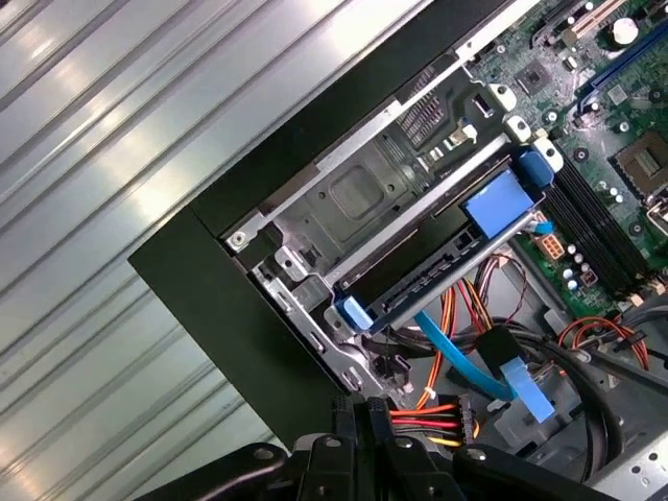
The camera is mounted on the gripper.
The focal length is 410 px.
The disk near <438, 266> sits 0.195 meters from the camera.
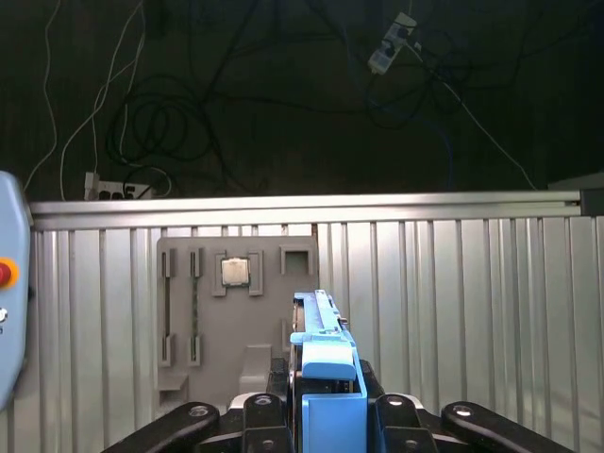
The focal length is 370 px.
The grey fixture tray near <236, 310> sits 0.483 meters from the camera.
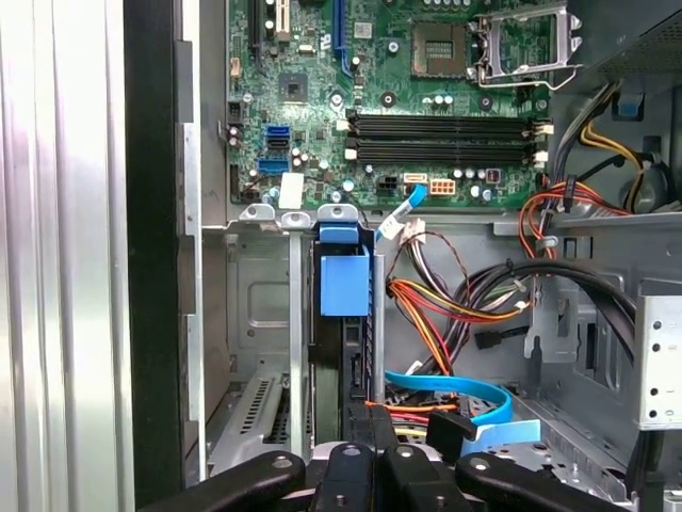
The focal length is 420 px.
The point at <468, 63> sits 0.319 meters from the camera.
